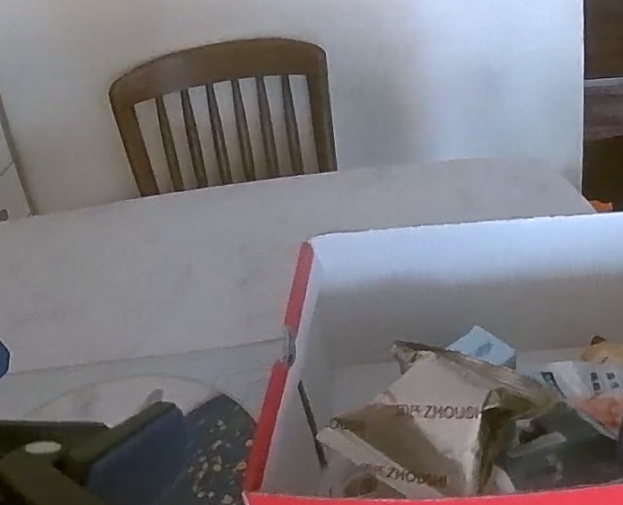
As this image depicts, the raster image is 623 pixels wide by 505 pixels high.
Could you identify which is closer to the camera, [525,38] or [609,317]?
[609,317]

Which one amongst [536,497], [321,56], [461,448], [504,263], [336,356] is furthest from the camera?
[321,56]

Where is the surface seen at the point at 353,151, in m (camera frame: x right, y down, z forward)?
(0.089, -0.221, 1.448)

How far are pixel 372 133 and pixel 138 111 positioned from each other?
19.89 inches

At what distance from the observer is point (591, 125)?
258.6cm

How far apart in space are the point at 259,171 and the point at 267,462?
3.898ft

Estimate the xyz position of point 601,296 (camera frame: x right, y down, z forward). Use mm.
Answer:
(197, 30, 428)

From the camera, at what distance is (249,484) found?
0.27 m

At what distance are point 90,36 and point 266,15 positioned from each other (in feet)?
1.24

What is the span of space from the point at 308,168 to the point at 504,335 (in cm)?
99.4

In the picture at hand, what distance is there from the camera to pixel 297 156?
54.76 inches

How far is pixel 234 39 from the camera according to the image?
1.32 m

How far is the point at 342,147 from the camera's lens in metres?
1.44

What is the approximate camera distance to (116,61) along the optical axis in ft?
4.39

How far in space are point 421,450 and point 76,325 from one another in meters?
0.39

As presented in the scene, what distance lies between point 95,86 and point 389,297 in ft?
3.68

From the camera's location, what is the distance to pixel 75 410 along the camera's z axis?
0.50 meters

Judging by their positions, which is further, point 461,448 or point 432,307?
point 432,307

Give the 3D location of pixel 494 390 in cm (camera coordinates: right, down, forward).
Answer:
(9.1, 7.0, 32.3)

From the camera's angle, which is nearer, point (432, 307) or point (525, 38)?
point (432, 307)

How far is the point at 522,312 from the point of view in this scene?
0.44 meters

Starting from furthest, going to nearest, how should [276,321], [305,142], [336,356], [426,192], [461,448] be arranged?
[305,142], [426,192], [276,321], [336,356], [461,448]

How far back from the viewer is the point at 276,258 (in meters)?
0.63
